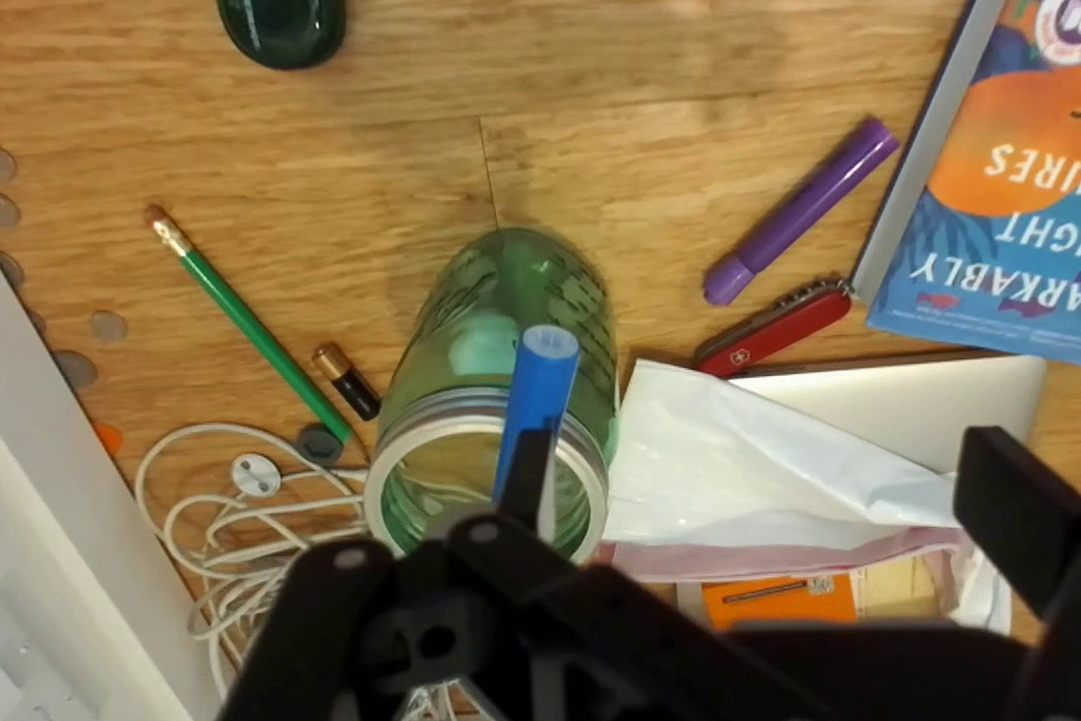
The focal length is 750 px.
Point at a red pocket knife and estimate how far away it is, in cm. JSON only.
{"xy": [807, 309], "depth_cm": 39.6}
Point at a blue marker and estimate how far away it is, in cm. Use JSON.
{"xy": [540, 361], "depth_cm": 20.9}
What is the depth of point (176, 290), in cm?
39.9
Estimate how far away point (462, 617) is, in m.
0.114
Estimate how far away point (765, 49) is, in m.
0.342
